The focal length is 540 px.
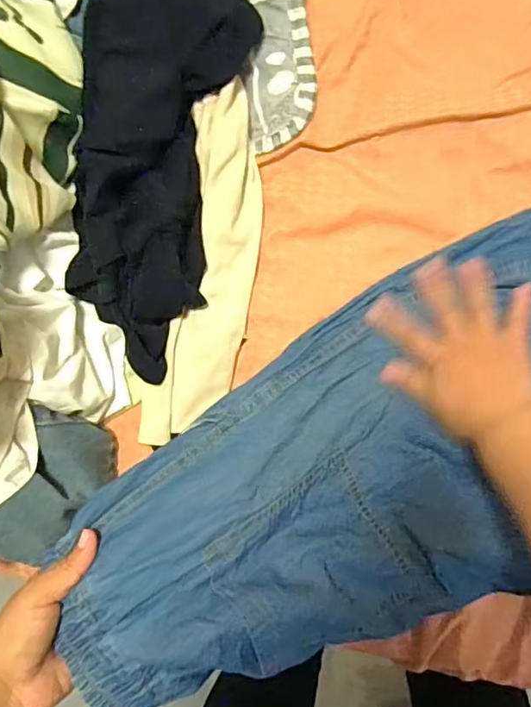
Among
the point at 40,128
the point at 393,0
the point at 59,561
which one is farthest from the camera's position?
the point at 393,0

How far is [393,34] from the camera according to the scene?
19.89 inches

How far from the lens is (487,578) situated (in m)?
0.471

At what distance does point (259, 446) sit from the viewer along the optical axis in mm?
447

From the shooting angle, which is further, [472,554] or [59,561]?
[472,554]

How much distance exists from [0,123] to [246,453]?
32.7 centimetres

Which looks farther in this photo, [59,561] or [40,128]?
[40,128]

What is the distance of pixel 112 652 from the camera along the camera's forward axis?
0.371m

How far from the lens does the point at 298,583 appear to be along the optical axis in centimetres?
42.7

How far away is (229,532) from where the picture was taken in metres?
0.418

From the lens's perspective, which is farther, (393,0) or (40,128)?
(393,0)

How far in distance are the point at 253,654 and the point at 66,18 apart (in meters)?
0.543

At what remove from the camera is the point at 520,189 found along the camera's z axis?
0.499 metres

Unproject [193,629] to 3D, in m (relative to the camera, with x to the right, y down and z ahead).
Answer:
(-0.052, 0.197, 0.394)

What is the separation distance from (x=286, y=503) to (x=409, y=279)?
0.230 m

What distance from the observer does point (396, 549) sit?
472 mm

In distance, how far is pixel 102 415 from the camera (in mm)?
523

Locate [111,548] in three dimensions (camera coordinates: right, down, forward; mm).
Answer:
(-114, 144, 403)

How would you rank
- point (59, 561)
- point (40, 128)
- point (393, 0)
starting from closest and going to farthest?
1. point (59, 561)
2. point (40, 128)
3. point (393, 0)

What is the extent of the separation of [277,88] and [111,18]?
0.157 m

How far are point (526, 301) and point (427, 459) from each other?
0.527ft

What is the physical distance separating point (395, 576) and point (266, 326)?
0.243 meters

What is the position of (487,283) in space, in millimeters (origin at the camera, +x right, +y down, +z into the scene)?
(196, -63, 485)
